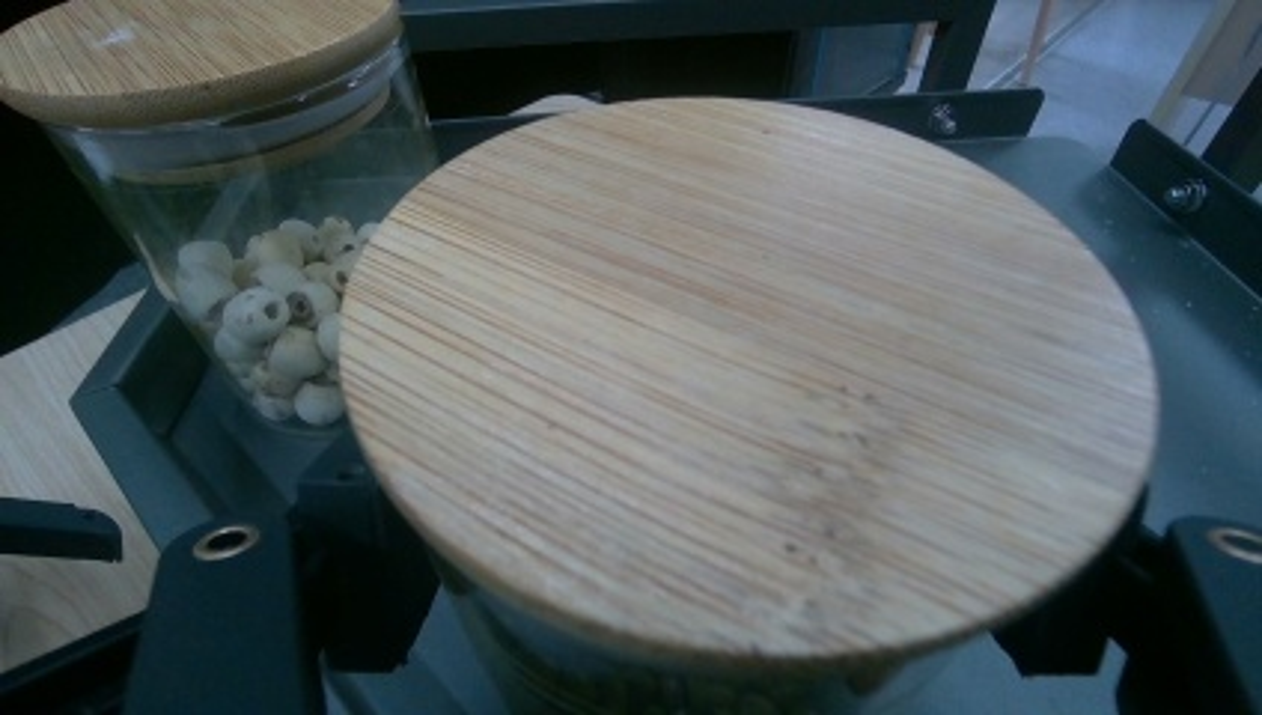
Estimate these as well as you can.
Is the bamboo lid's width bigger than 5.3 inches?
No
